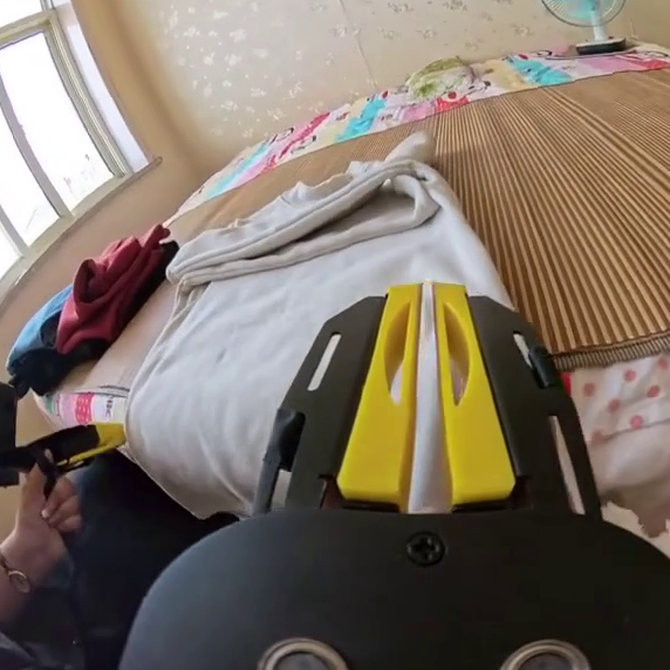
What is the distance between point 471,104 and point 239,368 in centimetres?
88.8

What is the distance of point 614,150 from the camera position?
12.04 inches

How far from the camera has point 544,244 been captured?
27.4 cm

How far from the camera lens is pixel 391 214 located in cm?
41.6

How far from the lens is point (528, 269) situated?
0.864 feet

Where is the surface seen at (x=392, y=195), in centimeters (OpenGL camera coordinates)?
(7.9, 20.5, -44.6)

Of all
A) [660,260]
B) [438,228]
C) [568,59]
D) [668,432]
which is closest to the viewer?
[668,432]

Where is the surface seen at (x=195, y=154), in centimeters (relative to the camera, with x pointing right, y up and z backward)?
(-106.5, 122.0, -206.3)

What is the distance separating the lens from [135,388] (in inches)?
17.90

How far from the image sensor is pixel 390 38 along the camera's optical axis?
1214 mm

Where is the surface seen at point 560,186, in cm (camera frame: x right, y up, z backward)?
(28.0, 18.8, -31.9)

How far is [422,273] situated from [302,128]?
1676mm

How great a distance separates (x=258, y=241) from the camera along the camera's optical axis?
0.51m

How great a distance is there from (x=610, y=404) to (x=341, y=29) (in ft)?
6.39

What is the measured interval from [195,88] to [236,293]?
2059 millimetres

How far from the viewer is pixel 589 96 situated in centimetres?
45.6

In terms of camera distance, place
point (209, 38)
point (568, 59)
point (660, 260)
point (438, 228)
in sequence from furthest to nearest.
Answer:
point (209, 38) → point (568, 59) → point (438, 228) → point (660, 260)

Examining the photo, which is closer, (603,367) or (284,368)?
(603,367)

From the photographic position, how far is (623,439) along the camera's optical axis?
0.511ft

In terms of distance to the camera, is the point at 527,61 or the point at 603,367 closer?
the point at 603,367

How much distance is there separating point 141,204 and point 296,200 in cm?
175.7

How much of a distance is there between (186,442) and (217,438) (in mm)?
56

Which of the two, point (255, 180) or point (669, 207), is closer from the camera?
point (669, 207)
